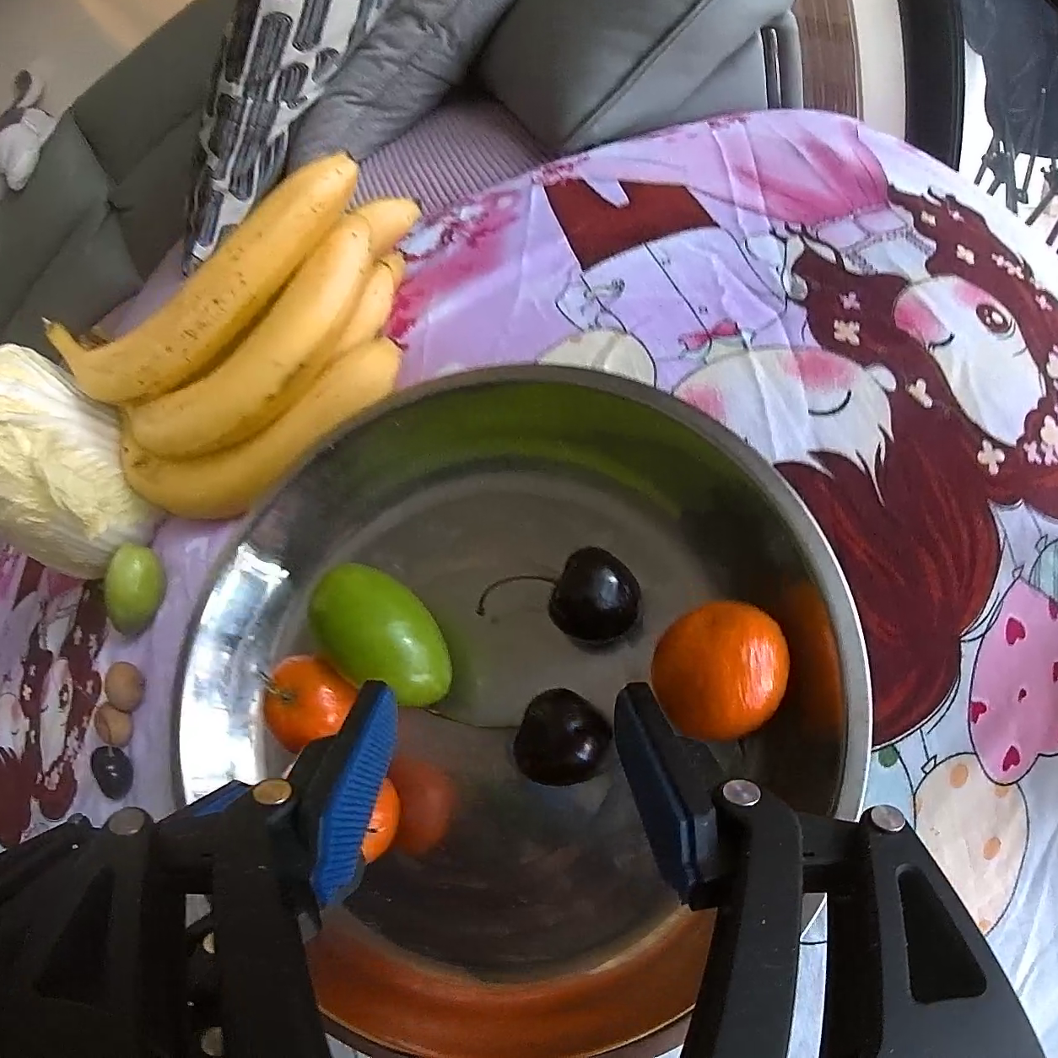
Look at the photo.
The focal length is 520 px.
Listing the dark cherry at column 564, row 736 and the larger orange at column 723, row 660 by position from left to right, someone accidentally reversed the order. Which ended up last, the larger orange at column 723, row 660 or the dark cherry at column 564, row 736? the dark cherry
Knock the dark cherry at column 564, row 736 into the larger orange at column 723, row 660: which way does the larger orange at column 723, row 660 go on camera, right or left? right
